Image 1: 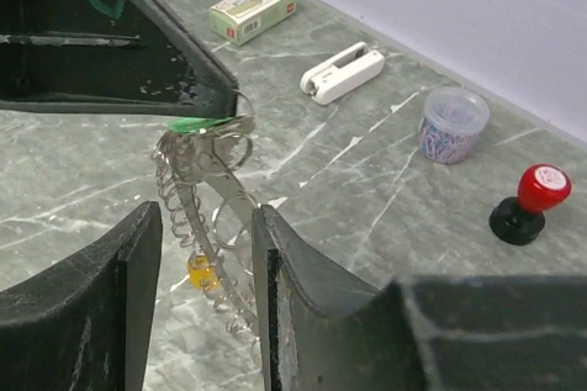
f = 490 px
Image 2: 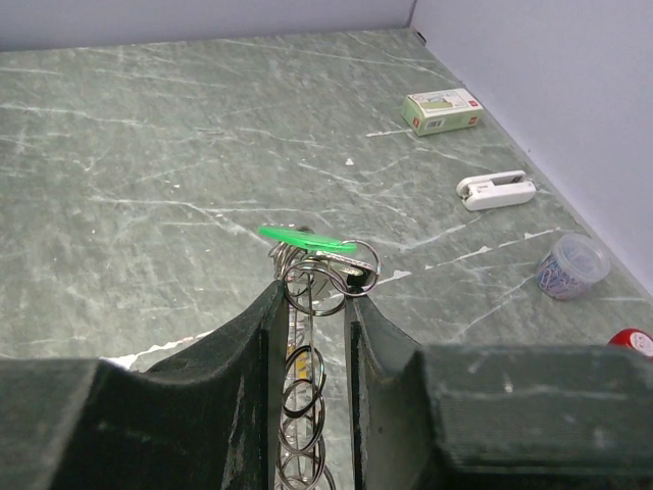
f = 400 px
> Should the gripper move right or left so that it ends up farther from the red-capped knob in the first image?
Left
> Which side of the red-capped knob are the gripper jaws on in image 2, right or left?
Left
